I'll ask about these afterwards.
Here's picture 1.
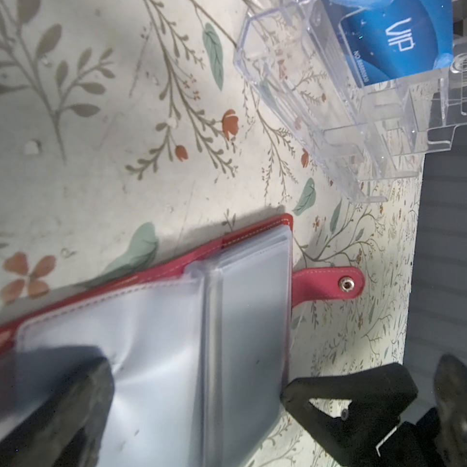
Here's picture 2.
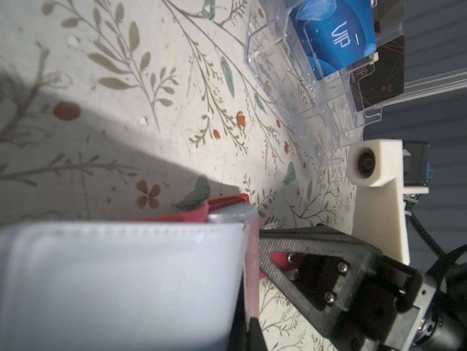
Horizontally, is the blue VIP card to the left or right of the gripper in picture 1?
Right.
